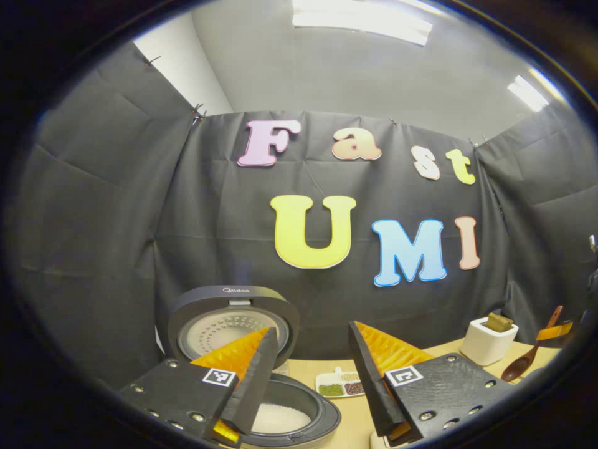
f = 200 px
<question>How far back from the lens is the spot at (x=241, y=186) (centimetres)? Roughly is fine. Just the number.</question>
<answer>87</answer>
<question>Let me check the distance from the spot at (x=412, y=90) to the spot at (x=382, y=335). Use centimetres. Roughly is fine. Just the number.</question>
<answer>273</answer>
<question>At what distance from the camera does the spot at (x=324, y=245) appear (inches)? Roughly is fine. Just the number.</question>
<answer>31</answer>
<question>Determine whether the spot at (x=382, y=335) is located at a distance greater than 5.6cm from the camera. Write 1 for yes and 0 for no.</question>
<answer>1</answer>
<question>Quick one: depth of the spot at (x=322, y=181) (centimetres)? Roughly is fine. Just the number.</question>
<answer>88</answer>
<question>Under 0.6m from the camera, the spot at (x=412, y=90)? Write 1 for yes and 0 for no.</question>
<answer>0</answer>
